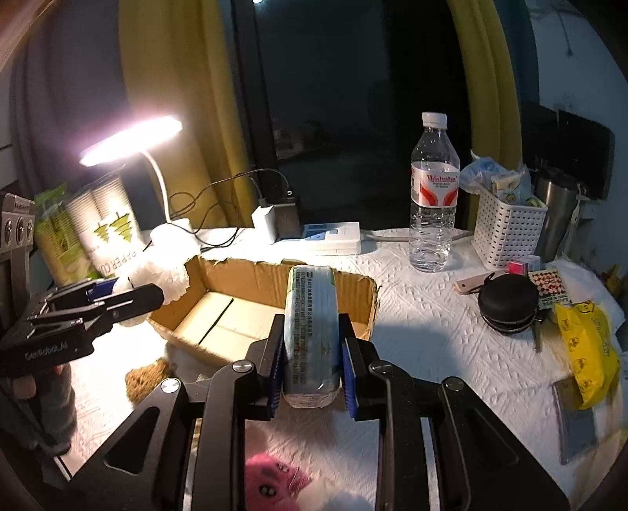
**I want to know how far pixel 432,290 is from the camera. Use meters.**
The camera is 0.300 m from pixel 432,290.

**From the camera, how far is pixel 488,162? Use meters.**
Around 0.285 m.

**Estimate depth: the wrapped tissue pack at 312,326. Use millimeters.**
It's roughly 101 mm from the lens.

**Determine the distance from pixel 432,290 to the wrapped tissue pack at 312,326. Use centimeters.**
Approximately 25.9 cm.

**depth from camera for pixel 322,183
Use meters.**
Approximately 0.764 m.

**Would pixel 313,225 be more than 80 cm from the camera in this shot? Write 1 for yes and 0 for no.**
0

